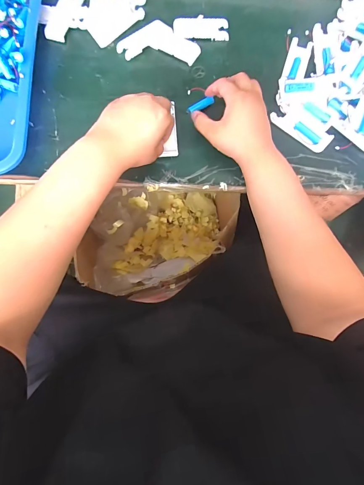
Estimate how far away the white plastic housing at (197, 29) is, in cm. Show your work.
Opposite edges: (173, 25), (228, 29)
Actual size ≈ 10.5 cm
Size in pixels = √((228 − 173)² + (29 − 25)²) = 55 px
Focal length ≈ 280 px
Depth = focal length × actual size / size in pixels = 280 × 10.5 / 55 = 53.5 cm
